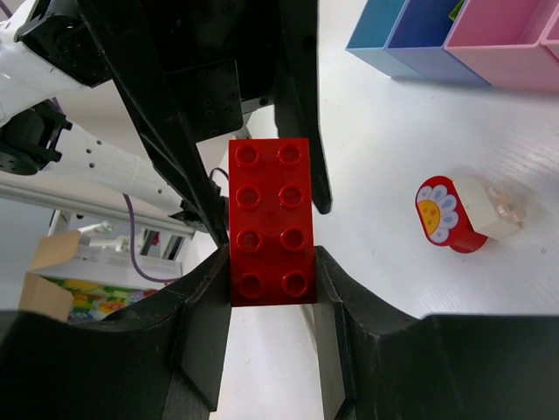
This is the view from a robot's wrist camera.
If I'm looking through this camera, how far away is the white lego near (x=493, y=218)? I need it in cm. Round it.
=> Roughly 24 cm.
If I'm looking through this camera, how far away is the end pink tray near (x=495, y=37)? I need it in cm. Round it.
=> Roughly 27 cm.
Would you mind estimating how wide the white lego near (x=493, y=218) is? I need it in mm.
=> Roughly 34 mm.
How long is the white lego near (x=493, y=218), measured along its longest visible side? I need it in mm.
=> Roughly 48 mm.
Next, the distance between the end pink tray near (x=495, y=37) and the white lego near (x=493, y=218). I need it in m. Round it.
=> Roughly 0.15 m.
